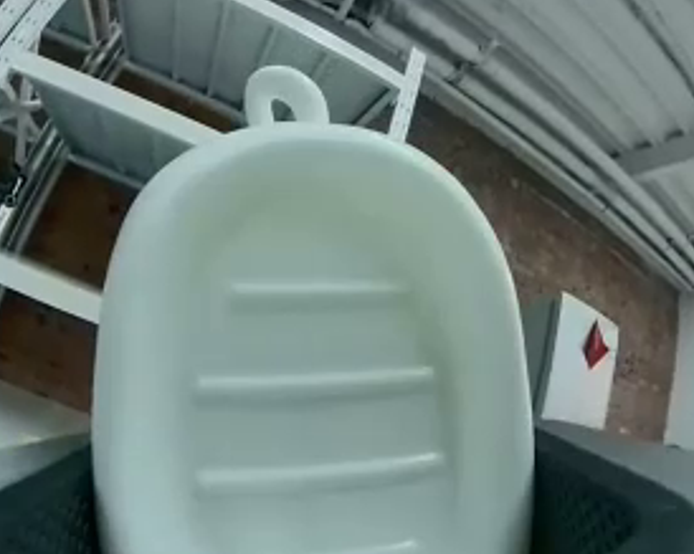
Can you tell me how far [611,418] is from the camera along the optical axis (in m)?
2.475

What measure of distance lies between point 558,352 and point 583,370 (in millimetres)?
190

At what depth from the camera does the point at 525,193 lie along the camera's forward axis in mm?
2163

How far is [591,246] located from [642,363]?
119.5 centimetres

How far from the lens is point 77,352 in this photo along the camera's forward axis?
1.108 m

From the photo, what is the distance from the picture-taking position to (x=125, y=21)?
94.5 centimetres

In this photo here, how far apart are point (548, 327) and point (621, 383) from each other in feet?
6.344

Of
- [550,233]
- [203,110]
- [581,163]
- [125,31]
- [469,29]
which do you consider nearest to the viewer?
[125,31]

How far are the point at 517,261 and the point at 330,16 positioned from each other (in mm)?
1608

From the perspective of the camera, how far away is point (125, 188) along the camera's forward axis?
1.207 metres

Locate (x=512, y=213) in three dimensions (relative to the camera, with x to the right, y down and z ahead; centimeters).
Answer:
(95.3, -35.0, 209.4)

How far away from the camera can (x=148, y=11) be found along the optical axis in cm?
88.8

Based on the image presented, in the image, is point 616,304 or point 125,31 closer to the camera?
point 125,31

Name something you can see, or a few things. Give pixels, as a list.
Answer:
- ribbed soap dish [312,441]

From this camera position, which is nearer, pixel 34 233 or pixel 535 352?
pixel 34 233

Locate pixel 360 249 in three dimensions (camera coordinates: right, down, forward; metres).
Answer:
(0.003, -0.006, 0.082)

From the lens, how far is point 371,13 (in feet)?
4.805

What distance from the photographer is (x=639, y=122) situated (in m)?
1.958
